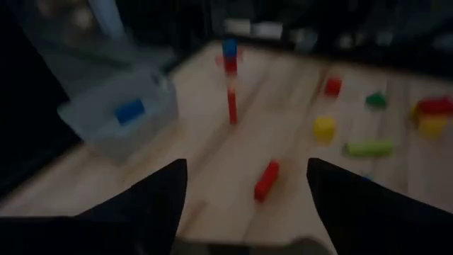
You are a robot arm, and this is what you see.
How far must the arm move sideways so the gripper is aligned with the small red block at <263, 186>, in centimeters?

Right: 4.1 centimeters

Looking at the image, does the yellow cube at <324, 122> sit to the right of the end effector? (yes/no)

Yes

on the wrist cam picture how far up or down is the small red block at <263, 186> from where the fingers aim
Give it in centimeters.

Down: 13.9 centimeters

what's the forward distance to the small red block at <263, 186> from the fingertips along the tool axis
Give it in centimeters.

19.3 centimeters

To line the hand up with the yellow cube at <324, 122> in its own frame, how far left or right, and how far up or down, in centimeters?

Right: 16.3 centimeters, then down: 7.4 centimeters

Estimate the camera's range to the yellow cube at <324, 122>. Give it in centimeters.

41.5 centimeters

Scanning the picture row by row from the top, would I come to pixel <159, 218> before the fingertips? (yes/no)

No

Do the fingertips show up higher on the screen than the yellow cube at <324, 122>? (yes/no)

No

